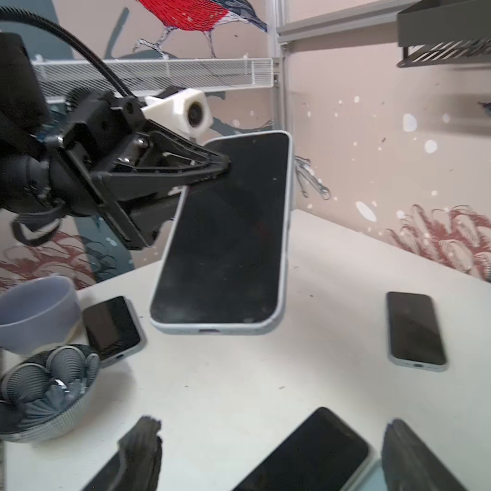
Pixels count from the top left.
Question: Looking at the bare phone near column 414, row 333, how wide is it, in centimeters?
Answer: 7.1 cm

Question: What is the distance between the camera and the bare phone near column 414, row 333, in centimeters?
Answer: 44.7 cm

